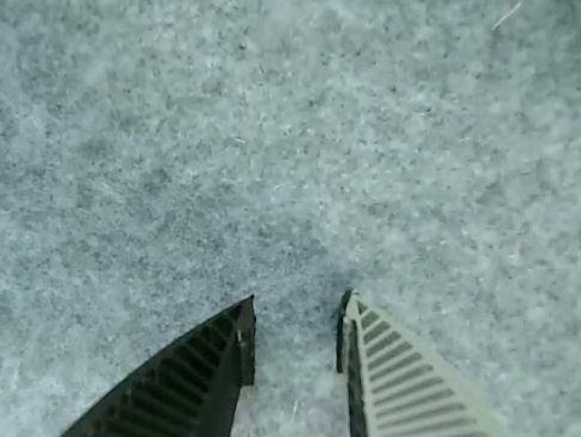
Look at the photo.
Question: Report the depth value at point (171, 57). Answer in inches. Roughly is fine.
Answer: 5

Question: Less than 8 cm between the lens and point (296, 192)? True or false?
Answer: False.

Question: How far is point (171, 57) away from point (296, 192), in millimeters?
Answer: 40

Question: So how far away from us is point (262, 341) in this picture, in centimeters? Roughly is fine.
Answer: 12

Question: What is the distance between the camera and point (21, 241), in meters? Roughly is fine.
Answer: 0.13

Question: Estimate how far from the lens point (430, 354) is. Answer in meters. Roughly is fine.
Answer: 0.10

